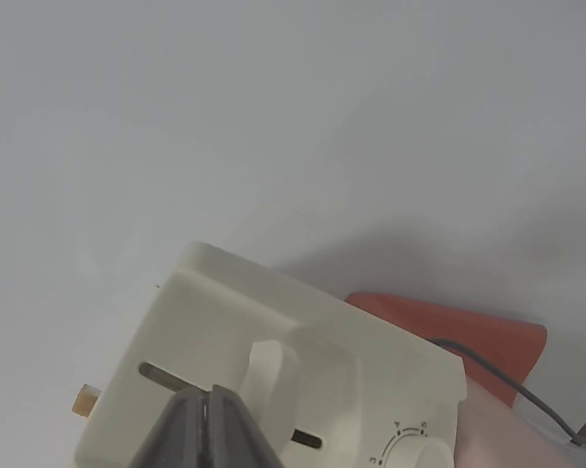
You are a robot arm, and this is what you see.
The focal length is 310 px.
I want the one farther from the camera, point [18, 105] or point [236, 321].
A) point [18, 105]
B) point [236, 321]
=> A)
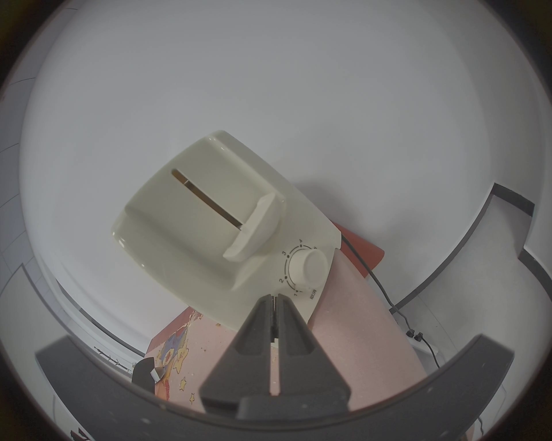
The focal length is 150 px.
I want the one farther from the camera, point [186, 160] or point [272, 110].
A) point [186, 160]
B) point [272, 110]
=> B)
